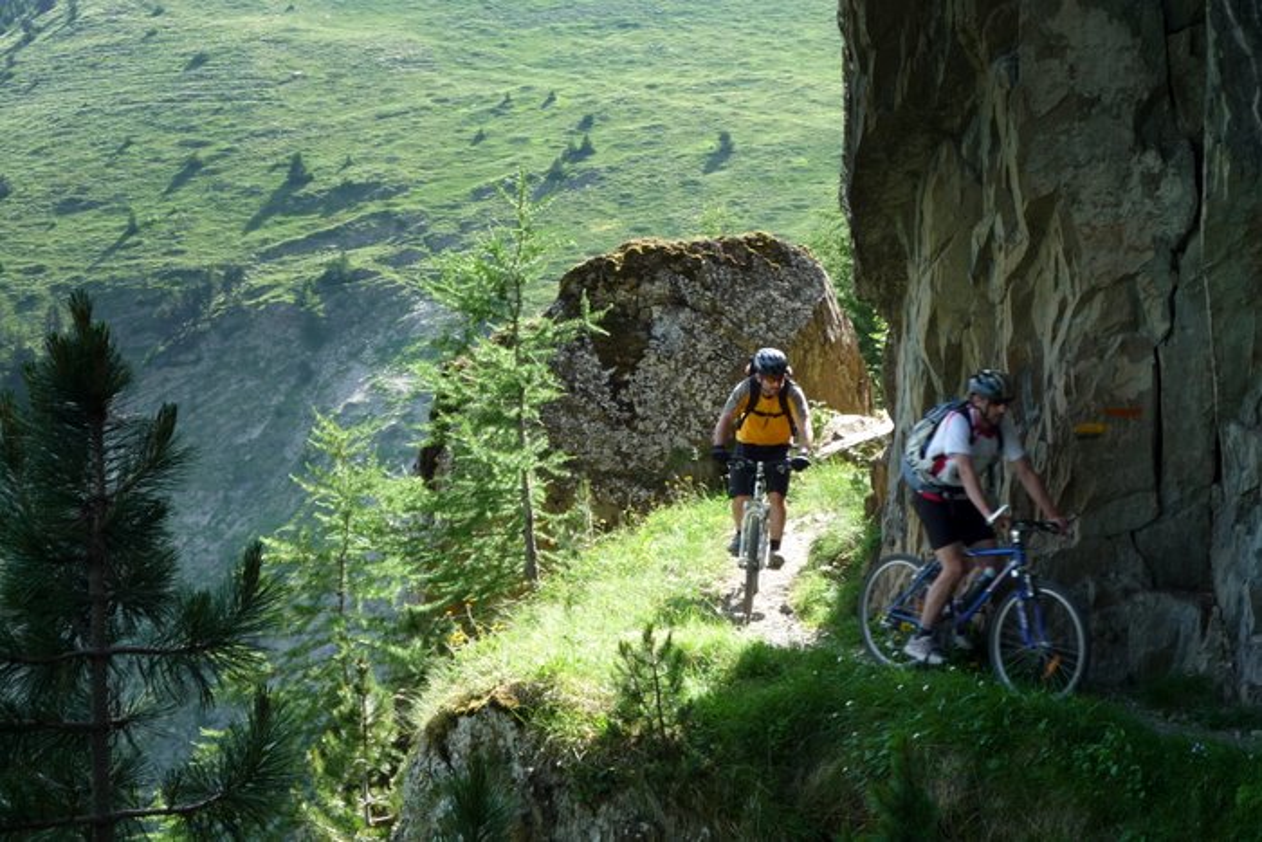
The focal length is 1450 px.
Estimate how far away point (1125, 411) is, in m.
10.969
